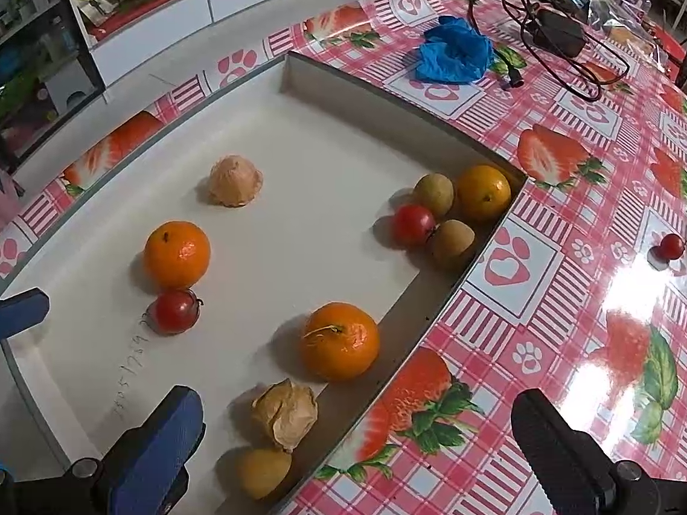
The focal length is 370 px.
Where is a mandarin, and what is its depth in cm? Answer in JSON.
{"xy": [338, 340], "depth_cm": 15.8}
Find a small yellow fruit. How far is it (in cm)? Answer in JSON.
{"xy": [263, 472], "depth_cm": 13.7}
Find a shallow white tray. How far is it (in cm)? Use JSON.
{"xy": [351, 124], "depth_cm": 25.8}
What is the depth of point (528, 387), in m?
0.18
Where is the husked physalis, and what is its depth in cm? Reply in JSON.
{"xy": [284, 412], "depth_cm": 14.6}
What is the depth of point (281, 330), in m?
0.19
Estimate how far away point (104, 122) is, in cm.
104.1
